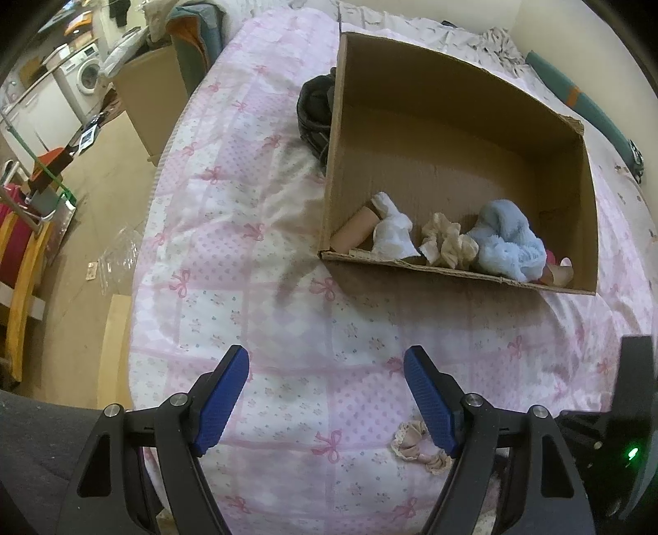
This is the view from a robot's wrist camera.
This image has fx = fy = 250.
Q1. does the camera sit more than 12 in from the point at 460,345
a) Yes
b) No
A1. b

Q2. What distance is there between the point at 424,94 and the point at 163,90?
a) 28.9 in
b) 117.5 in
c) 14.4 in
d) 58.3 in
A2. a

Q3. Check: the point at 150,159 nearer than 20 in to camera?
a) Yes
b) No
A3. b

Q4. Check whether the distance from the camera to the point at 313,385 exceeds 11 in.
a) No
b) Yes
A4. a

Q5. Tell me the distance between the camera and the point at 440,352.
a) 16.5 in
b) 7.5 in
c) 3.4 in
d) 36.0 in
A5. b

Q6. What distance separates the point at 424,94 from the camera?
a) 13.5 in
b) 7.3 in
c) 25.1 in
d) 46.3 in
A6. b

